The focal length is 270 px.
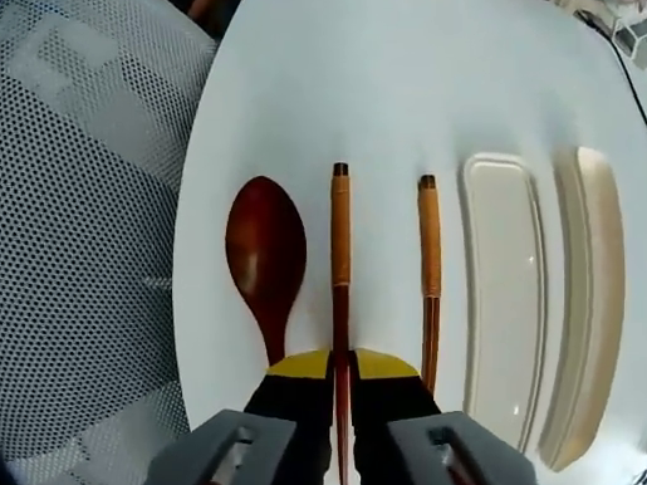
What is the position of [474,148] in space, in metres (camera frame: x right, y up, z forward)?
(0.090, 0.056, 0.134)

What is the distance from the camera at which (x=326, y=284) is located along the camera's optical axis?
129 millimetres

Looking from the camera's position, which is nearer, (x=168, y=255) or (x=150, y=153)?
(x=150, y=153)

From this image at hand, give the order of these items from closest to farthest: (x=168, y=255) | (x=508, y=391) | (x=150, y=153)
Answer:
(x=508, y=391) < (x=150, y=153) < (x=168, y=255)

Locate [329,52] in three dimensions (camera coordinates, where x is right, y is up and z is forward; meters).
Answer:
(0.003, 0.132, 0.151)

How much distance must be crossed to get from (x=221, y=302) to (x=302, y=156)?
90mm

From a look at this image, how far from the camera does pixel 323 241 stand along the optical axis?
0.13 metres

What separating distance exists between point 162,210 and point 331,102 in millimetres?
128

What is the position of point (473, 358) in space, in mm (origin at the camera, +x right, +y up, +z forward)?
(80, -64, 118)

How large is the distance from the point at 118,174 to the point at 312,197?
0.390ft

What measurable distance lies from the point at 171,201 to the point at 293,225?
0.10m

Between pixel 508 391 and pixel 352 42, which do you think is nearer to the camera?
pixel 508 391

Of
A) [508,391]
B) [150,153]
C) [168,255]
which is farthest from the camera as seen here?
[168,255]

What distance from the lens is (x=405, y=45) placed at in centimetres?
14.8

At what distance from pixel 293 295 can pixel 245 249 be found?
3.1 centimetres

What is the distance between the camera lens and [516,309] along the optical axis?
4.68 inches

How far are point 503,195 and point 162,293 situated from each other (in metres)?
0.22

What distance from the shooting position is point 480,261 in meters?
0.12

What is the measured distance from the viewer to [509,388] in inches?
4.41

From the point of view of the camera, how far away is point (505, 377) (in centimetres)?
11.4

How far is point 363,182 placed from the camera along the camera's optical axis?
0.444 feet

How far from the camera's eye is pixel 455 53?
0.14 meters

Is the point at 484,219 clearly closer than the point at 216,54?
Yes
